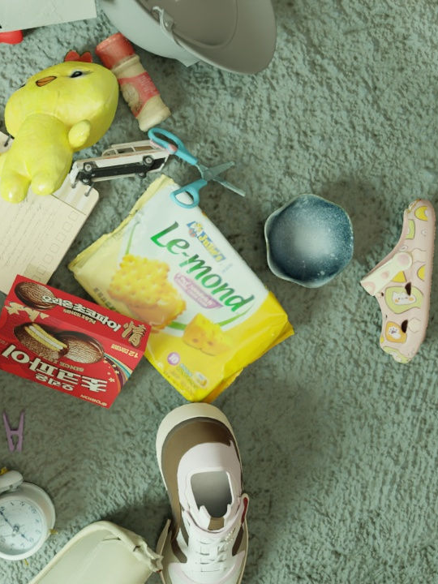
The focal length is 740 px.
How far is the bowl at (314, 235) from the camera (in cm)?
88.7
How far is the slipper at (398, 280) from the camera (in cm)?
90.0
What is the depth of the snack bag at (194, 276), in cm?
86.7
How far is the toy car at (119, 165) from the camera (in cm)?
84.5
